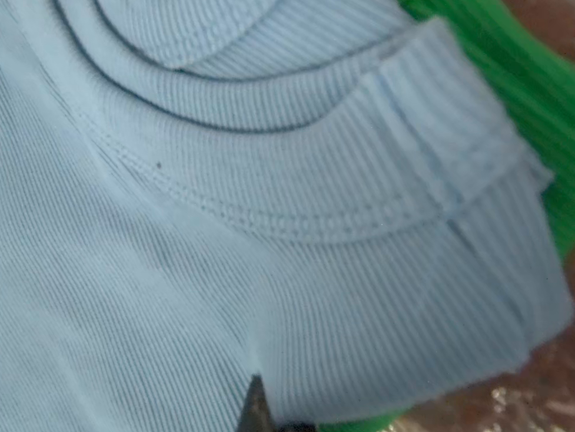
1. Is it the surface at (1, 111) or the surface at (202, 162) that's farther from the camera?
The surface at (1, 111)
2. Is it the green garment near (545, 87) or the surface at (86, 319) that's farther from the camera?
The surface at (86, 319)
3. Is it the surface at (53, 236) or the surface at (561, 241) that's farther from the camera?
The surface at (53, 236)
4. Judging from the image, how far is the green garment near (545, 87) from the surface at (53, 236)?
0.131m
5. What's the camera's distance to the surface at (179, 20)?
0.076m
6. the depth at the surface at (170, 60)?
0.082m
